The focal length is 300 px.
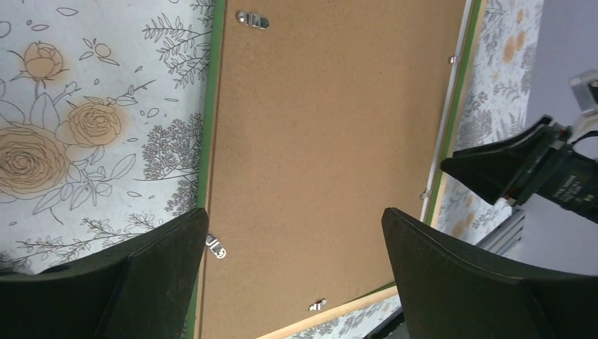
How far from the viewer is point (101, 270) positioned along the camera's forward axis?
0.070m

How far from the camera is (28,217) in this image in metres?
0.175

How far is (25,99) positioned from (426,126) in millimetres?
371

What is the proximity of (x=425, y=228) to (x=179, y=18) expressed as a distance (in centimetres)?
19.5

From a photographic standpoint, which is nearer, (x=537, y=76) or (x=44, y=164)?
(x=44, y=164)

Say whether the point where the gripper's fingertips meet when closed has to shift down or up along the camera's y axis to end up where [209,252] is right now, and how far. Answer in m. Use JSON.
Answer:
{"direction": "down", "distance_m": 0.040}

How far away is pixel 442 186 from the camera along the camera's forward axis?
1.359ft

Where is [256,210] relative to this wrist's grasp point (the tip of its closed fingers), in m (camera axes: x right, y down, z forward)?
(-0.033, 0.012, 0.093)

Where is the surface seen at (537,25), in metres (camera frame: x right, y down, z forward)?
(0.410, -0.256, 0.520)

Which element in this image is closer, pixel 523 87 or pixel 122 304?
pixel 122 304

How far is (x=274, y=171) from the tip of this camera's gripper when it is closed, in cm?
9.9

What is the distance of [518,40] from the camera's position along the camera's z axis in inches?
19.41

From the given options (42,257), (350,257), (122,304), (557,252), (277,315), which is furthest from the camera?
(557,252)

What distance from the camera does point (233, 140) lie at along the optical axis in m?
0.216

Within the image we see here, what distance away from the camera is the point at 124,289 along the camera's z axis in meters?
0.077

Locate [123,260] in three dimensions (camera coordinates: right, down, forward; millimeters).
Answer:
(-47, 23, 80)

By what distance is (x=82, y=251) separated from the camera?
195mm

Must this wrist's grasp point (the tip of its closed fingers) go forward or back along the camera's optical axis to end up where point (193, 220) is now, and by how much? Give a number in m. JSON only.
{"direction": "back", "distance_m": 0.022}

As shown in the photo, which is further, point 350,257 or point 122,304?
point 350,257

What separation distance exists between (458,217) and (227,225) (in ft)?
1.405

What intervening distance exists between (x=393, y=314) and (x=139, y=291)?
1.480 feet

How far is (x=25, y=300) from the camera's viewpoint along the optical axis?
50 millimetres

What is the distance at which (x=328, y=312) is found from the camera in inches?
13.12

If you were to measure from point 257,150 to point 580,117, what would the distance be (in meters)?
0.340

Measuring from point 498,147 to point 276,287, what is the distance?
0.323m

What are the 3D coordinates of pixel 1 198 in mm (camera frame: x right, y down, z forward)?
(-165, 14, 166)

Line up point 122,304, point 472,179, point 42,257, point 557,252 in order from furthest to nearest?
point 557,252 > point 472,179 > point 42,257 > point 122,304
